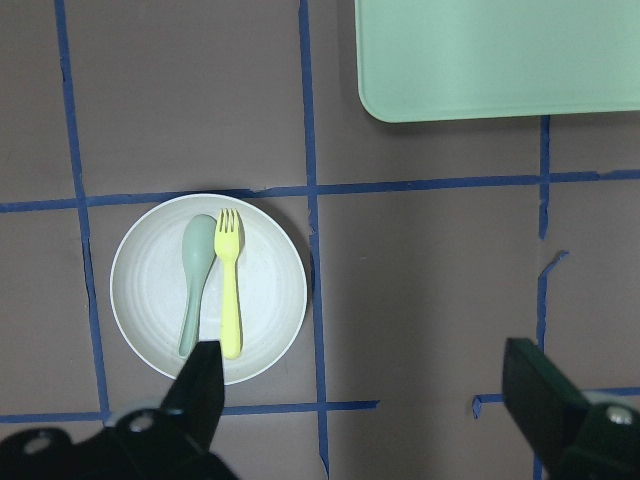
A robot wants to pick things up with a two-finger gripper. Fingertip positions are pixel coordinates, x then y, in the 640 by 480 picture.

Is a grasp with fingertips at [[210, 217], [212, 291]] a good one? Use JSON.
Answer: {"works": false, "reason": "slips"}

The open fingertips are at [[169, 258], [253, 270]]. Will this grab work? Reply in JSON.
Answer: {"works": true}

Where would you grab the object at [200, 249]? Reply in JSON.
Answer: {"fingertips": [[177, 298], [247, 283]]}

